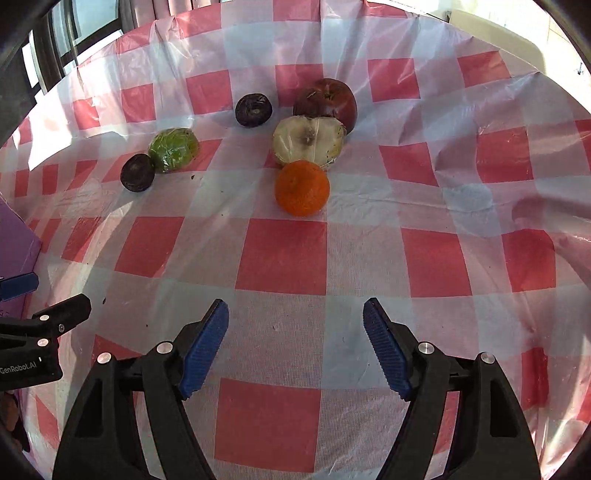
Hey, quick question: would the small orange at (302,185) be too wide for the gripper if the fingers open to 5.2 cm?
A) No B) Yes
A)
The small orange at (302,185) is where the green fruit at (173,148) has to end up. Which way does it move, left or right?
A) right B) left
A)
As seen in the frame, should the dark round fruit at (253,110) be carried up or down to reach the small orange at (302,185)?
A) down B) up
A)
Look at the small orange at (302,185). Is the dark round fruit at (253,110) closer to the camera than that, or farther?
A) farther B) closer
A)
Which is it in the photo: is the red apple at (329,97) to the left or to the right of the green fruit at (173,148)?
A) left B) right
B)
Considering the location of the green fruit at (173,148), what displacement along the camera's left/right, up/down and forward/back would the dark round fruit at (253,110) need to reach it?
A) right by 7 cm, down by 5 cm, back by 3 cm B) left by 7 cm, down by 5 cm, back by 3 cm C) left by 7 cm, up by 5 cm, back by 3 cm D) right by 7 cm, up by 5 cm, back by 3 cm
B)
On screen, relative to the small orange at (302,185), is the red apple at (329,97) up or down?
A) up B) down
A)
